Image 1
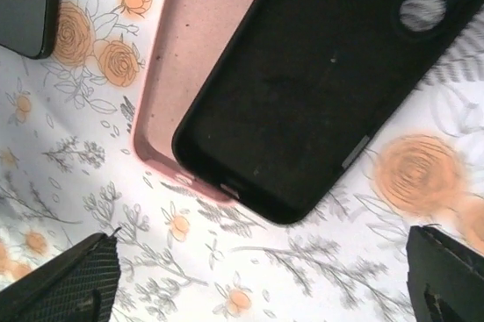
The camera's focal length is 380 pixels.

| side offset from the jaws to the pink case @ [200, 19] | left by 3.4 cm |
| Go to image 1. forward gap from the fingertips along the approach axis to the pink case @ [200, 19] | 12.5 cm |
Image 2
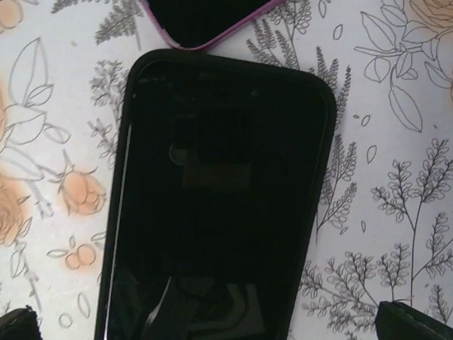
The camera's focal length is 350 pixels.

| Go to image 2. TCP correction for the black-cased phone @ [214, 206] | right by 0.1 cm; up by 1.2 cm |
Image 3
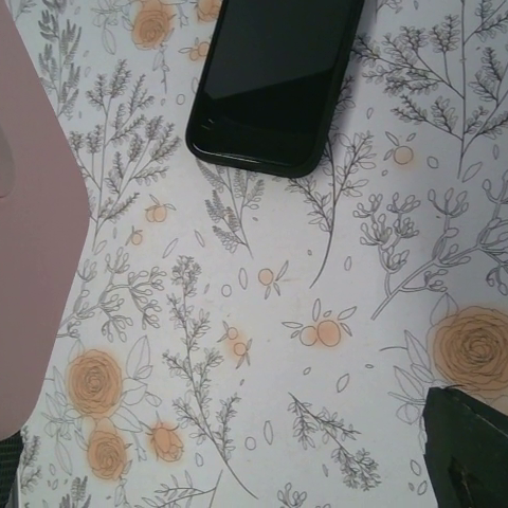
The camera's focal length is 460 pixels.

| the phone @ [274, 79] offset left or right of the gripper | right by 2.3 cm |
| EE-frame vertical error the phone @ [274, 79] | up by 5.4 cm |
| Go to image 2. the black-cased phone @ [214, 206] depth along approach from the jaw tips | 4.9 cm |
